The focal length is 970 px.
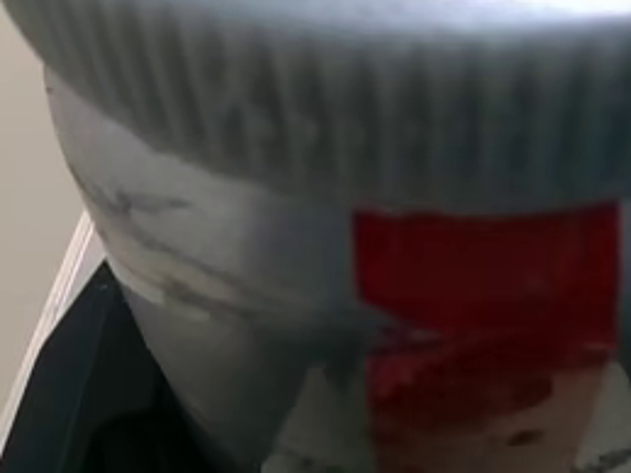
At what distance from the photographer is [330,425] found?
7.1 centimetres

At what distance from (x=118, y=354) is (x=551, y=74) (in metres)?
0.058

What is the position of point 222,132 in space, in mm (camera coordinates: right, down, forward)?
(-5, -5, 50)

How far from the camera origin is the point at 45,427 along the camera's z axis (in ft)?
0.275

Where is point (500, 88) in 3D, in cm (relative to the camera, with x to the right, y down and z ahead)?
(0.9, -0.7, 4.4)

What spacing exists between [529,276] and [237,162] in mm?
19

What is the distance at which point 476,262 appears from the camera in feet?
0.184

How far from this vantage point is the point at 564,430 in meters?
0.070

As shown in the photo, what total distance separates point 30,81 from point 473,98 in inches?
13.73

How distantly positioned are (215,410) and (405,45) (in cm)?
4.4

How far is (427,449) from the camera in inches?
2.81

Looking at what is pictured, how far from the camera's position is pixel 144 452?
8.6 cm

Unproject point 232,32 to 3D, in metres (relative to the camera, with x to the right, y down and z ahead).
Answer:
(-0.004, -0.010, 0.045)

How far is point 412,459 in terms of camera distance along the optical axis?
0.238 feet

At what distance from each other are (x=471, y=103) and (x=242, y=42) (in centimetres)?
1.1

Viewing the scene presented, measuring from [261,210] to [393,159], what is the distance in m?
0.011

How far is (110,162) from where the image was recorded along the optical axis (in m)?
0.062

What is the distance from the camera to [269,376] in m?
0.069
